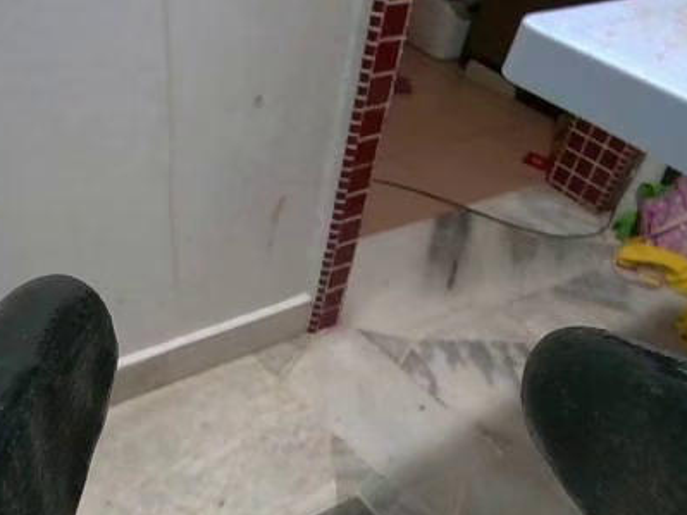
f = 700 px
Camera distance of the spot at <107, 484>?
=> Approximately 964 mm
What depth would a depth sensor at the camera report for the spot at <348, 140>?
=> Approximately 1074 mm
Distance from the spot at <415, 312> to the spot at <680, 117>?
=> Approximately 935 mm
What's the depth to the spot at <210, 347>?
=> Approximately 1140 mm
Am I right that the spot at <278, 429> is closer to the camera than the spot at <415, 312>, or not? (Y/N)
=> Y
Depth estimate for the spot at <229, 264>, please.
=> Approximately 1085 mm
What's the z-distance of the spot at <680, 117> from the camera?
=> Approximately 471 mm
